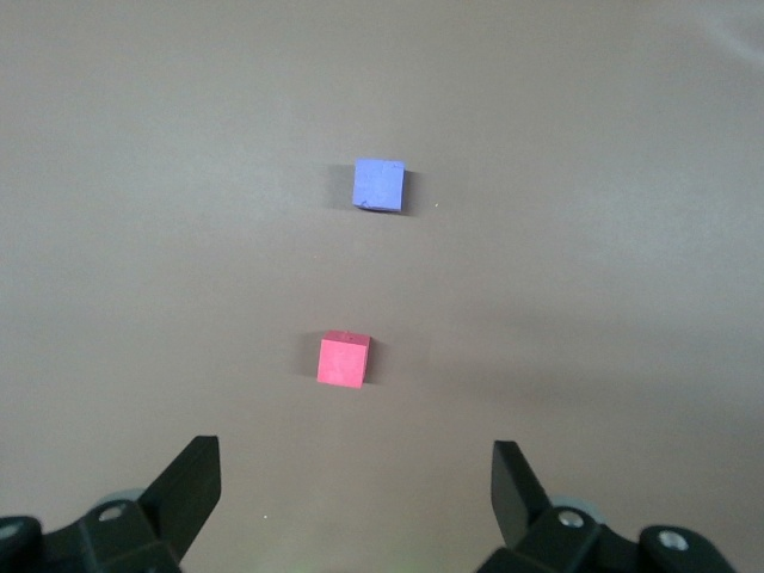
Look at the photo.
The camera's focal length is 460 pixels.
1. What is the depth value of the red-pink cube?
61.1 centimeters
2. Compute the lateral displacement of the red-pink cube from the center of the fingertips.
4.7 centimeters left
